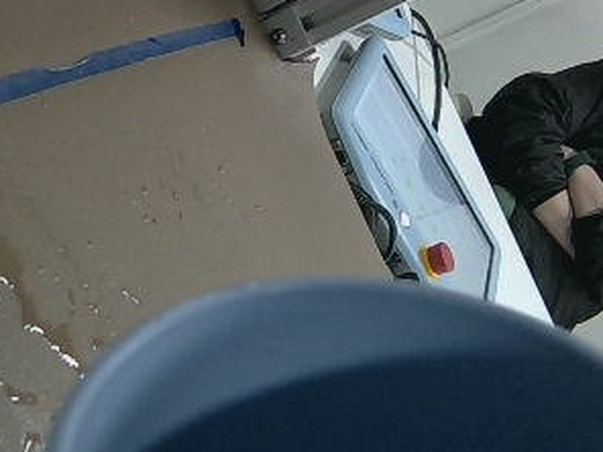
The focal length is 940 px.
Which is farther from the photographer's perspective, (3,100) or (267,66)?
(267,66)

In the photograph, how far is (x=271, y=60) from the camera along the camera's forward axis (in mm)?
560

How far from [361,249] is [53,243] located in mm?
276

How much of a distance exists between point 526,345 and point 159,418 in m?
0.05

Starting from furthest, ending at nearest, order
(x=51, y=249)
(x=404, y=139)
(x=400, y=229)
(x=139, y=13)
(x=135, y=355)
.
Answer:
(x=404, y=139), (x=400, y=229), (x=139, y=13), (x=51, y=249), (x=135, y=355)

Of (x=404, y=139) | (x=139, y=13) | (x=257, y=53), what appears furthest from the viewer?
(x=404, y=139)

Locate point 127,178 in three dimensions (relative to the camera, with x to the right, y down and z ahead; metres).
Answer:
(-0.075, -0.021, 0.402)

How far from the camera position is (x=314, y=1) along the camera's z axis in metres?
0.55

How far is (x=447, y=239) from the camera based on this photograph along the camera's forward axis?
95.3 cm

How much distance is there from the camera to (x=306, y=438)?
14.7cm

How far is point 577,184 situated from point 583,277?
0.16 metres

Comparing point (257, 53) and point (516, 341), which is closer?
point (516, 341)

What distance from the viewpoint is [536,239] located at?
1640mm

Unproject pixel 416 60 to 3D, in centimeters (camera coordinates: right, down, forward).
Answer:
(14.2, -20.6, 116.3)

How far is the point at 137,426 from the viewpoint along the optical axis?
0.13m

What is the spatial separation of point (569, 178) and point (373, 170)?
2.919ft

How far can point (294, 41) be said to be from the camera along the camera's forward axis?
0.56 metres

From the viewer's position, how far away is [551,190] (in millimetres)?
1612

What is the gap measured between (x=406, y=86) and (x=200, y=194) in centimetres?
58.9

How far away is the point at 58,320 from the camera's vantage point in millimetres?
337

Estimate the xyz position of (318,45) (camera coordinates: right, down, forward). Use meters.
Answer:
(0.010, -0.108, 0.558)

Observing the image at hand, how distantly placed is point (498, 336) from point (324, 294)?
0.03 metres
